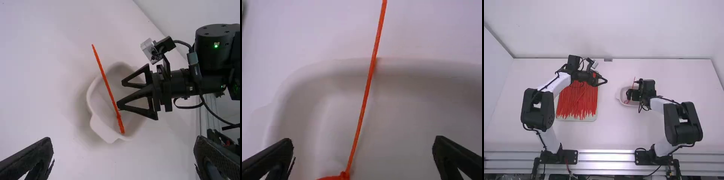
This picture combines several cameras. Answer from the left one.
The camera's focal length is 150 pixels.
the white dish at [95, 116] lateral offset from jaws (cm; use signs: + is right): -4.9
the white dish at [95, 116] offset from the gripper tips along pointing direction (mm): 145
